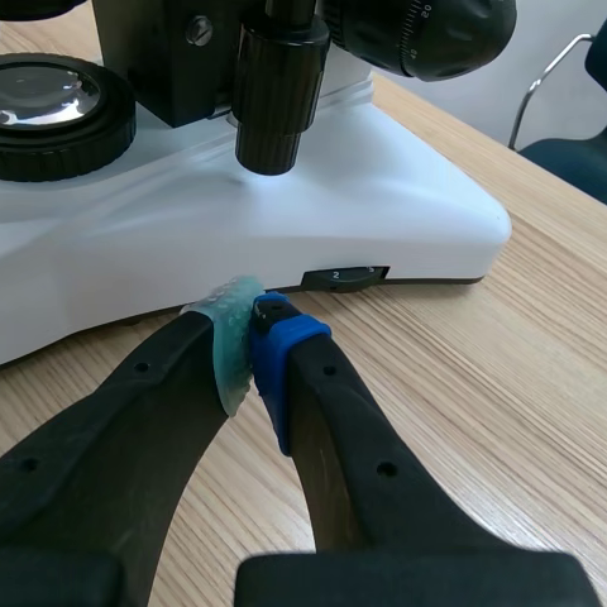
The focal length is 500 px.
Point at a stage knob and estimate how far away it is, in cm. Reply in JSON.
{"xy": [271, 103], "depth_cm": 14.7}
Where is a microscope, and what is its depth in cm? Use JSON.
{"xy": [416, 204], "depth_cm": 22.7}
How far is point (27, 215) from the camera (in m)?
0.156
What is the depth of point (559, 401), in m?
0.230
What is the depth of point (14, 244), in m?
0.154
